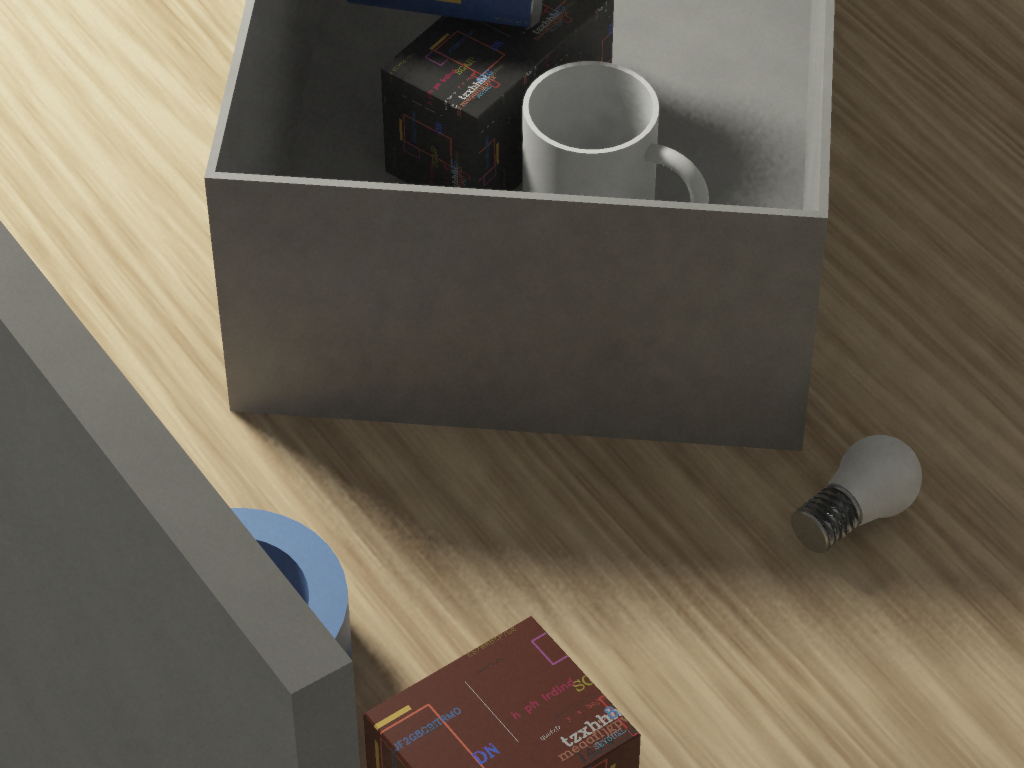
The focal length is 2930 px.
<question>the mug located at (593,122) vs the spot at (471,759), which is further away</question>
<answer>The mug located at (593,122)</answer>
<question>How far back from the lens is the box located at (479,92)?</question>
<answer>About 1.58 m</answer>
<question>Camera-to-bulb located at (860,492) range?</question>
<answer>About 1.46 m</answer>
